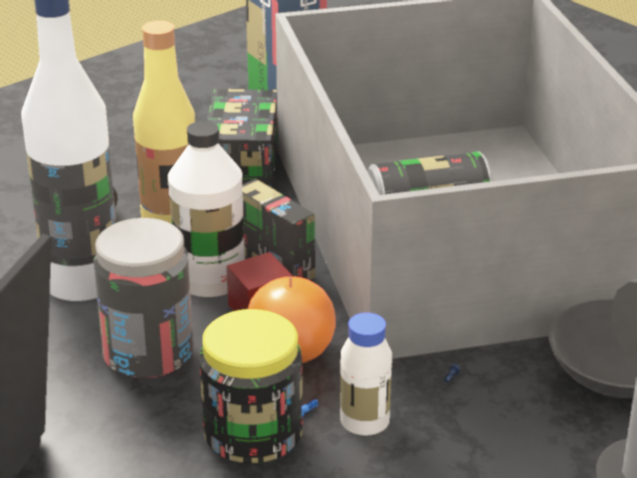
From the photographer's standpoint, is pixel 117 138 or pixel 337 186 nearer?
pixel 337 186

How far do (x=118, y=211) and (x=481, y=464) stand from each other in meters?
0.527

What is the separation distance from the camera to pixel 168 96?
1.346 metres

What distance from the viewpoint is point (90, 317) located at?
1326mm

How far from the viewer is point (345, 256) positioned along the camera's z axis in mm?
1307

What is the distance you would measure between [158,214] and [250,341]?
321 mm

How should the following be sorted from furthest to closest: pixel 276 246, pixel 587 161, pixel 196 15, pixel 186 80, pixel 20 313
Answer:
pixel 196 15 → pixel 186 80 → pixel 587 161 → pixel 276 246 → pixel 20 313

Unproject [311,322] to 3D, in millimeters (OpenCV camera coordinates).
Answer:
(-7, 73, 1224)

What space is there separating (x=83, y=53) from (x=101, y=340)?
236.1 cm

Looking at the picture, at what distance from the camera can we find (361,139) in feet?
5.259

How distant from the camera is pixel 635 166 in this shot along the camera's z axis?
1226mm

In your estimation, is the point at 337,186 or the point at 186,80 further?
the point at 186,80

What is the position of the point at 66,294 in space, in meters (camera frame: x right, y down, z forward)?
(-0.243, 0.053, 1.346)

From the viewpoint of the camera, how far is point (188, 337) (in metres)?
1.251

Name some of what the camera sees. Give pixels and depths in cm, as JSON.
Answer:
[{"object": "jar", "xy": [143, 298], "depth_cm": 119.4}]

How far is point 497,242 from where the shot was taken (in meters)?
1.230

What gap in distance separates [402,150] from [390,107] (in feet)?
0.169

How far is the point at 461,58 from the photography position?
5.171ft
